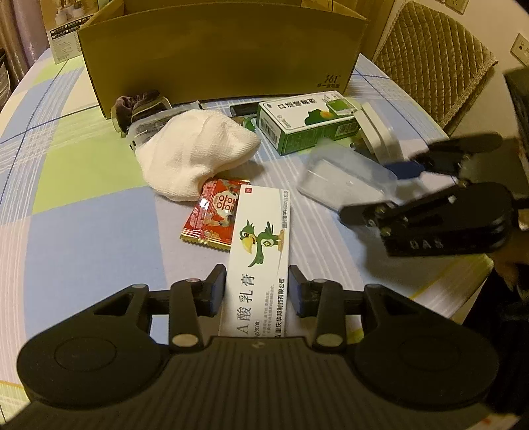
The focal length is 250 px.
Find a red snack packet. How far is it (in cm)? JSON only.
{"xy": [208, 226], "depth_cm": 18.6}
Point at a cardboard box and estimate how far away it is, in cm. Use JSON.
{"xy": [188, 50], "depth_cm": 21.4}
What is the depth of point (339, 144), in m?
0.269
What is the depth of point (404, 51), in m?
0.657
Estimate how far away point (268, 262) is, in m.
0.146
